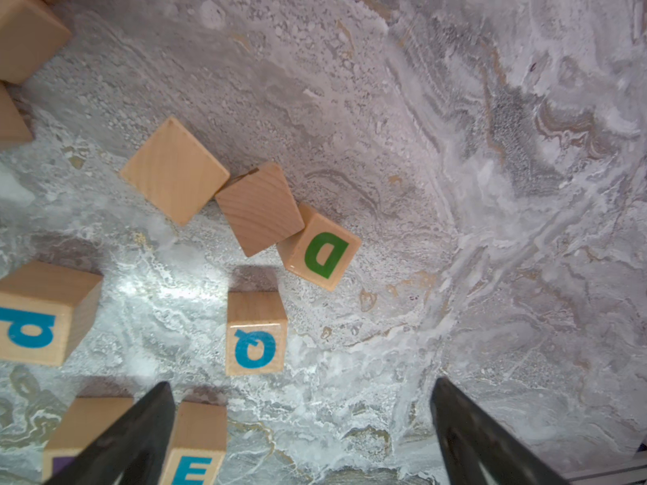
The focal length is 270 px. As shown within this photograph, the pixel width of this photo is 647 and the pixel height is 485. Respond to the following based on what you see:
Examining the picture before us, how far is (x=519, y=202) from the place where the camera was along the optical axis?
0.663ft

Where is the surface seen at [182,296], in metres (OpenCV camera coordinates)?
(-0.078, 0.028, 0.145)

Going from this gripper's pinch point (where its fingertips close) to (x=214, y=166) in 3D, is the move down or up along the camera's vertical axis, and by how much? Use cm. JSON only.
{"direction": "up", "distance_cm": 7.8}

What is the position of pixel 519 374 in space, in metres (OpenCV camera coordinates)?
(0.176, 0.112, 0.262)

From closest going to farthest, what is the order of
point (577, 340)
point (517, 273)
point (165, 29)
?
point (165, 29)
point (517, 273)
point (577, 340)

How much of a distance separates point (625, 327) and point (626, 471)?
10.18 inches

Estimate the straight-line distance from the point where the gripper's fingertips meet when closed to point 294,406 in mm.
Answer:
114

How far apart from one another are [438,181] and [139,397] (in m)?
0.218

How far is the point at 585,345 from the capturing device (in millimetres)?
281

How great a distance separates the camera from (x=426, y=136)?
16.4 centimetres

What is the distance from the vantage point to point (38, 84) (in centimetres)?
10.2

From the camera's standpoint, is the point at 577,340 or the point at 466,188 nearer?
the point at 466,188

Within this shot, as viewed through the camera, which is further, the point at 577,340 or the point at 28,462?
the point at 577,340

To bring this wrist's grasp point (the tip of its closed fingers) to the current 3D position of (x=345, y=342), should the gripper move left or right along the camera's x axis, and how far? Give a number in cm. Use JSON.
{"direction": "right", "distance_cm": 2.1}

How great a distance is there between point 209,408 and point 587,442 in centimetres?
43.3

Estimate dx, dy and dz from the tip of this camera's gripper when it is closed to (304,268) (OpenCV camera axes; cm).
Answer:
(-0.3, -3.8, 3.5)

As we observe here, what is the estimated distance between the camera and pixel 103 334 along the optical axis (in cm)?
13.7

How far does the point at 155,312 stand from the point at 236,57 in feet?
0.422

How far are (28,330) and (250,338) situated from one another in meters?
0.088

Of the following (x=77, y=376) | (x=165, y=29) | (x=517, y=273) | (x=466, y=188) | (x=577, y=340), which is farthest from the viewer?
(x=577, y=340)

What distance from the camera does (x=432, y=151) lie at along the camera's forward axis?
16.9cm

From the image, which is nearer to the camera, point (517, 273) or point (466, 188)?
point (466, 188)

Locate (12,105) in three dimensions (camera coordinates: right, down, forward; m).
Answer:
(-0.122, -0.050, 0.097)

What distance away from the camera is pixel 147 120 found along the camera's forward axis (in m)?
0.117

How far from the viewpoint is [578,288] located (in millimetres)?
252

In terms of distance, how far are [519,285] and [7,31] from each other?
0.308m

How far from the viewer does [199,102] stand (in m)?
0.122
